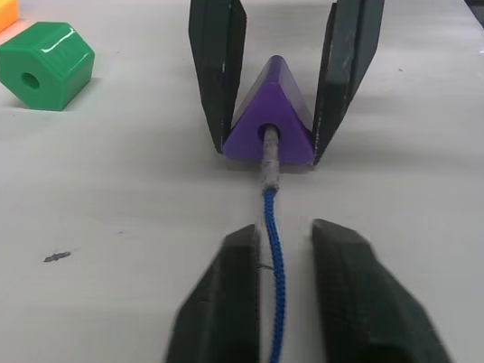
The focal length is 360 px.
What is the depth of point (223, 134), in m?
0.123
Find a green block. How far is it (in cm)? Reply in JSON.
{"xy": [43, 64], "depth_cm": 14.5}
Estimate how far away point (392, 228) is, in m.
0.110
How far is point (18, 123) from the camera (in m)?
0.158
